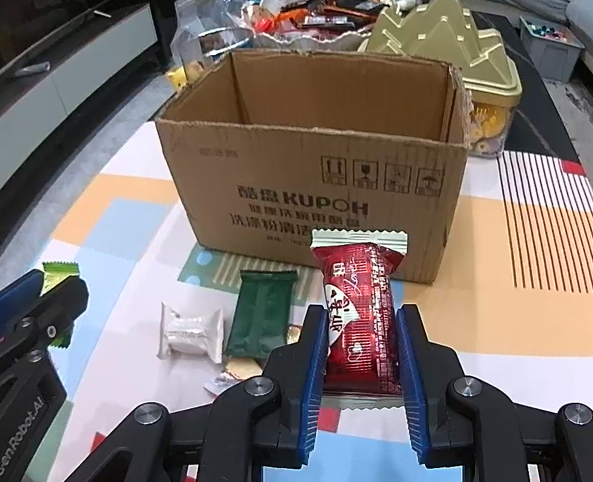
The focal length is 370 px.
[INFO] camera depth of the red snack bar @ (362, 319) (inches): 4.3
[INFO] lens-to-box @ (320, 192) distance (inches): 10.6
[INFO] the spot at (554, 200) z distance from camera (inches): 14.4
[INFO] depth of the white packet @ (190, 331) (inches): 11.7
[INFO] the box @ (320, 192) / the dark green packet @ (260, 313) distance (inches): 4.6
